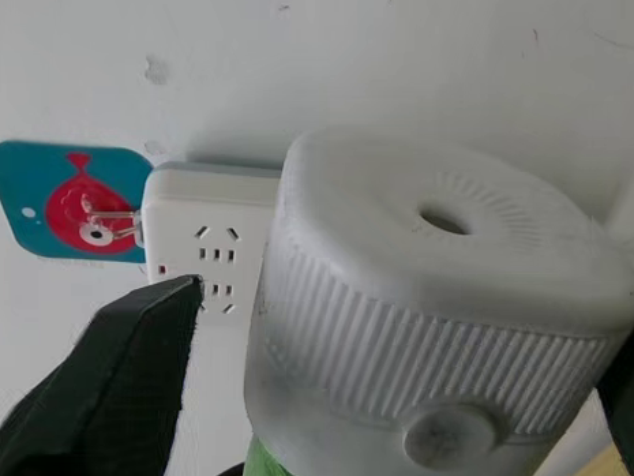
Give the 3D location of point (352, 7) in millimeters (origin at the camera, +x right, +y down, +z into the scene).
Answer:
(14, -86, 196)

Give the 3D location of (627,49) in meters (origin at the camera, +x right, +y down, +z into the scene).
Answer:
(0.125, -0.075, 0.206)

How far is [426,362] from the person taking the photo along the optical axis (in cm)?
7.0

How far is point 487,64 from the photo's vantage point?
0.693 ft

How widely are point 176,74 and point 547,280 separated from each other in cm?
18.3

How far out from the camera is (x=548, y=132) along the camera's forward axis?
0.764ft

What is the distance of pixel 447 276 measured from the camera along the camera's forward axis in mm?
68

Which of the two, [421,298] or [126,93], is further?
[126,93]

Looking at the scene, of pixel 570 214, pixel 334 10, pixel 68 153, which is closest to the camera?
pixel 570 214

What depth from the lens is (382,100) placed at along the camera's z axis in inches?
8.76

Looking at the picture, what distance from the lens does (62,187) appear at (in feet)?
0.82

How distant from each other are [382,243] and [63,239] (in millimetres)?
245

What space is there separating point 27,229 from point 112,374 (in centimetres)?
23.3

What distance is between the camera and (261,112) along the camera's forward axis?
0.744 feet

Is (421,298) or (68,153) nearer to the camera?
(421,298)

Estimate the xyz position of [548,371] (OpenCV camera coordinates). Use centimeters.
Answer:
(3.2, 1.9, 7.3)

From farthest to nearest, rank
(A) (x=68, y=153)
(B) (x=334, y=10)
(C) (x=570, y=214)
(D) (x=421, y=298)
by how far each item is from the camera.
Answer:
(A) (x=68, y=153)
(B) (x=334, y=10)
(C) (x=570, y=214)
(D) (x=421, y=298)

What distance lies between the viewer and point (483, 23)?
0.20m

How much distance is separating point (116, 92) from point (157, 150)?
0.03 meters

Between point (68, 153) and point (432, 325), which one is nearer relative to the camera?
point (432, 325)

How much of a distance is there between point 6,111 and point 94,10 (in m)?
0.06

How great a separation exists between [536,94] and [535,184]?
13.4 cm

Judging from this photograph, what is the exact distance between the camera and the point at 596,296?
7.2 centimetres
